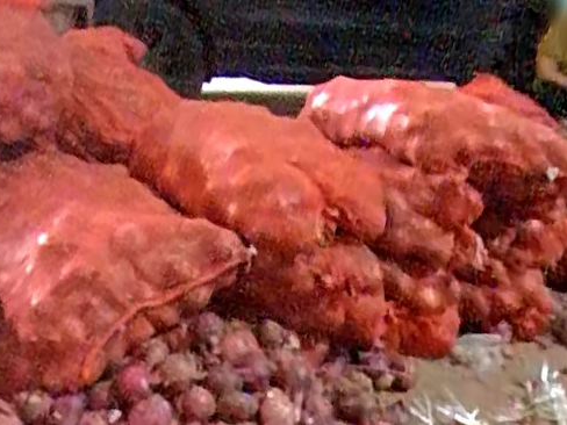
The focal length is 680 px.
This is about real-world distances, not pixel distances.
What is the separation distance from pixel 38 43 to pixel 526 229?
1344 mm

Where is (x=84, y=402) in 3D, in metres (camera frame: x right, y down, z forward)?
(-0.345, 0.329, 1.164)

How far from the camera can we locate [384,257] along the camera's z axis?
59.74 inches

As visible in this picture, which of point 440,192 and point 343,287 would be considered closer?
point 343,287

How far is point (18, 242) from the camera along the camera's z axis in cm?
129.3

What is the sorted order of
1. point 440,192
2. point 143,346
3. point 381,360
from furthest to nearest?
point 440,192
point 381,360
point 143,346

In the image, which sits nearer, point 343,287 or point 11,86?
point 343,287

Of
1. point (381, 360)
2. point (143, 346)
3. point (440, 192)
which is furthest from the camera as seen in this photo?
point (440, 192)

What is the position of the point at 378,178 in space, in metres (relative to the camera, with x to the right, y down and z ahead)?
(0.216, -0.078, 1.569)

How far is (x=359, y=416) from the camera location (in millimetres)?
1224

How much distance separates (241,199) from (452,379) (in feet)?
1.954

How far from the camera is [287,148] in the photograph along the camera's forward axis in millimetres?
1538

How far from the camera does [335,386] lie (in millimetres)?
1264

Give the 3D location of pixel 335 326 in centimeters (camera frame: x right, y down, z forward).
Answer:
(10.6, 23.5, 140.2)

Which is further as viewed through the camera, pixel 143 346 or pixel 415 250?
pixel 415 250

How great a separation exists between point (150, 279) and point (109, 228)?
0.476 feet

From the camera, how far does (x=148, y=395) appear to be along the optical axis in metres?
1.164

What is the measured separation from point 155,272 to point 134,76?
0.725 metres

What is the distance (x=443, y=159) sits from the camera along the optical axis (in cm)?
158.0

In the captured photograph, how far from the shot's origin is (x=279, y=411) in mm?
1176

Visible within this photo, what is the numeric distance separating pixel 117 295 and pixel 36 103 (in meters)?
0.697

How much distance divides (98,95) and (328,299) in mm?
889

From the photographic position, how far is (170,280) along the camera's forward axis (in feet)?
4.074
